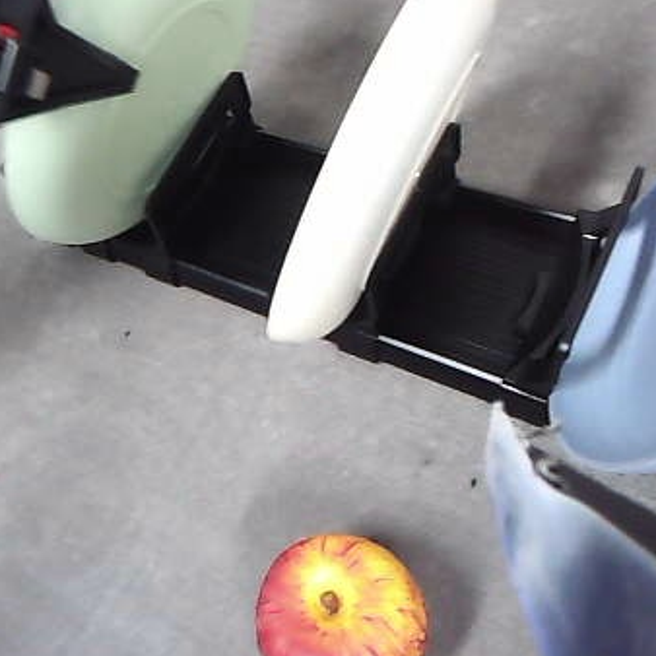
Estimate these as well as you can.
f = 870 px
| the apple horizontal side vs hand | Right |
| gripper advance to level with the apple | 17 cm |
